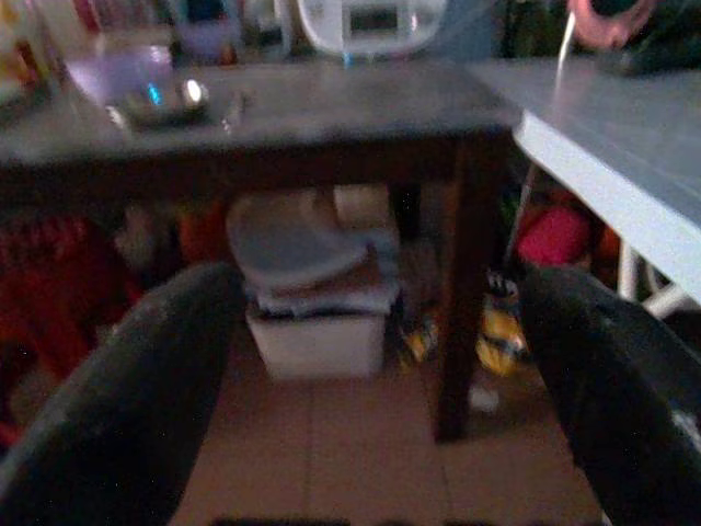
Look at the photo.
How far from the camera would you say the surface at [656, 44] is?
approximately 664 mm
Which one's nearer, the dark wooden table at [273, 121] or the surface at [425, 445]?
the dark wooden table at [273, 121]
The surface at [403, 30] vs the surface at [159, 59]: is the first one farther from the camera?
yes
What's the distance to the surface at [423, 352] from the camera position?
approximately 1102 mm
what is distance of the surface at [378, 227] to the camera
approximately 1107 mm
If you stretched a string from the surface at [403, 30] straight to the dark wooden table at [273, 121], how long would it be?
approximately 444 mm
How much distance separates the camera from the surface at [233, 162]?
approximately 535 mm
In three-dimensional space, how far apart are the surface at [425, 445] and the surface at [656, 44]?
approximately 834 mm
